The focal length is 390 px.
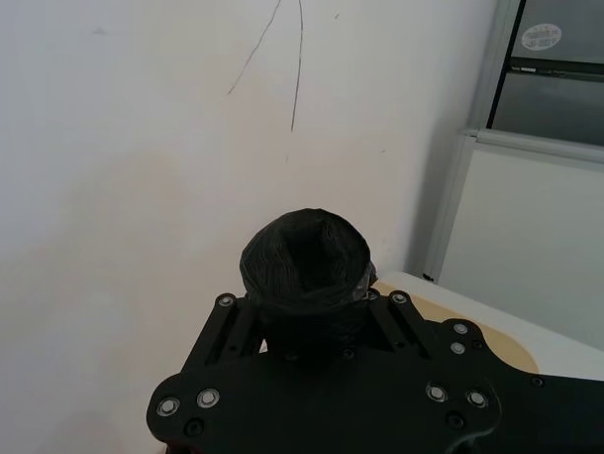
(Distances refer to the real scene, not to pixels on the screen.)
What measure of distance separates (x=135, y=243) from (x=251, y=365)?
14.9 centimetres

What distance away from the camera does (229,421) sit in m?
0.105

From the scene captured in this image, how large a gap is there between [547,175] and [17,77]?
2.917 feet

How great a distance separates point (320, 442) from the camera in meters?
0.100

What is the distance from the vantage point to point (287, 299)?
12.0 centimetres

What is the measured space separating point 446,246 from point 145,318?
819 mm

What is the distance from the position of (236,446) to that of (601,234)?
35.94 inches

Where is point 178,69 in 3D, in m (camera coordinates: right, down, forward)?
(-0.072, -0.091, 0.225)

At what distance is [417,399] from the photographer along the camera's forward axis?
108 mm

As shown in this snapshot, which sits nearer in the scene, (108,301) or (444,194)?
(108,301)

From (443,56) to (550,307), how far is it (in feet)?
1.964

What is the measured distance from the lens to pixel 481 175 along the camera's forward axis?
85.8cm

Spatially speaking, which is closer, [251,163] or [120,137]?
[120,137]

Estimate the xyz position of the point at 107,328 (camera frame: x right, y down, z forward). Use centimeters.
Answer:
(-12.1, 6.3, 23.9)

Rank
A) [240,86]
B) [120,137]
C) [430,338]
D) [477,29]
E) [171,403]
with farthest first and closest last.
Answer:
[477,29], [240,86], [120,137], [430,338], [171,403]

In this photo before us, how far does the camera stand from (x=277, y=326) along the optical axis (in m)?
0.126

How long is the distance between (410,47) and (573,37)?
2.746 ft

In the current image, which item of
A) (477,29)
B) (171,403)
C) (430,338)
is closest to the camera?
(171,403)

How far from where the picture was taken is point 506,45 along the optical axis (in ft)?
3.103

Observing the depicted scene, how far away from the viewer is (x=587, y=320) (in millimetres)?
828

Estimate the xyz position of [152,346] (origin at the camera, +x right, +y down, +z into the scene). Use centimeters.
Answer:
(-10.8, 8.6, 27.8)

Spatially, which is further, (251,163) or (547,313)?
(547,313)

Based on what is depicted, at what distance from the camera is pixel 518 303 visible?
0.892 meters
